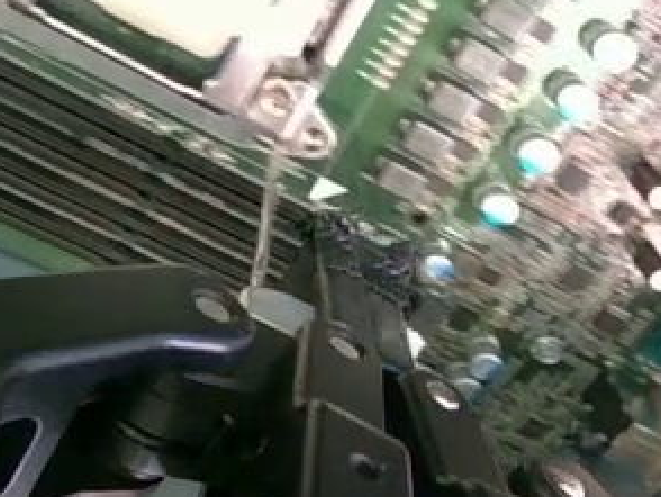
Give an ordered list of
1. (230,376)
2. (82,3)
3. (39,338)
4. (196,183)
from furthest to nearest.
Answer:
(196,183) → (82,3) → (230,376) → (39,338)

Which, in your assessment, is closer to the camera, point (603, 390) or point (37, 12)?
point (37, 12)

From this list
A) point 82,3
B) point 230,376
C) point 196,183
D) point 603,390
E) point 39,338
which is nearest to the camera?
point 39,338

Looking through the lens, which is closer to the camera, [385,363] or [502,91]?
[385,363]

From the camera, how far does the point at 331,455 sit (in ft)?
0.294

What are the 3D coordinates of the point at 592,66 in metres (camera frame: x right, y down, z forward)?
(0.057, -0.039, 0.203)

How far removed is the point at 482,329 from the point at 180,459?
0.139 meters

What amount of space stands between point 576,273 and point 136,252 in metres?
0.110

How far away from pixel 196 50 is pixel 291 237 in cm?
5.1

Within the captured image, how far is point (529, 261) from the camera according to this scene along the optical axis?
226 mm

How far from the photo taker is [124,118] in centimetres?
20.5

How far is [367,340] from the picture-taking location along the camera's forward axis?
12.7 cm

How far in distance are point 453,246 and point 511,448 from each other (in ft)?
0.222

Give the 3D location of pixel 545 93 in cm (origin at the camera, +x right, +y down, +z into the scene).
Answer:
(4.7, -3.4, 20.6)

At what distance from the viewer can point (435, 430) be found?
0.113 m

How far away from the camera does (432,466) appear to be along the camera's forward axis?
0.106 meters

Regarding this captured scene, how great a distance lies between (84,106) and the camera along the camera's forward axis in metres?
0.203

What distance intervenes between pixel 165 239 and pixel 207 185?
0.060 feet

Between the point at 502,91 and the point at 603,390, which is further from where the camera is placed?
the point at 603,390

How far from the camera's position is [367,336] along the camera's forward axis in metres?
0.129

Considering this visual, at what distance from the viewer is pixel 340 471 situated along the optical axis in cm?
8.8

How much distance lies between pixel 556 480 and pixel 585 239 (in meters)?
0.116

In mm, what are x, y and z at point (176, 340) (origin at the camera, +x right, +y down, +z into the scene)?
(-18, 11, 103)
